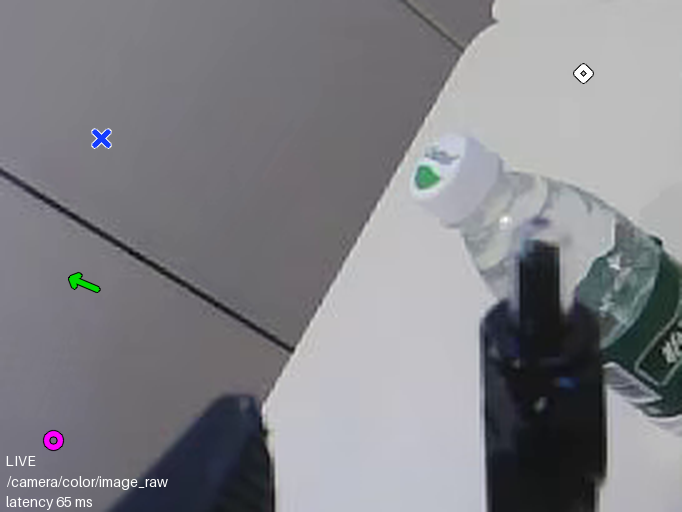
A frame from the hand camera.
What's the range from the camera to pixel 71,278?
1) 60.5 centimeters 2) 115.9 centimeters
2)

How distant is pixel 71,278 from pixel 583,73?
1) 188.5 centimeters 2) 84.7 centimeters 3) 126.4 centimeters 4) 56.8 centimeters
4)

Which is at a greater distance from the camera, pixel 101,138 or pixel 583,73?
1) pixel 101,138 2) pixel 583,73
1)

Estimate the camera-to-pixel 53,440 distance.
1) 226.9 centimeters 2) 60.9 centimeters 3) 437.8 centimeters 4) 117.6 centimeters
4)

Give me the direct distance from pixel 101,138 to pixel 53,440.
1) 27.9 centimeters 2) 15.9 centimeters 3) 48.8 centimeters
1)

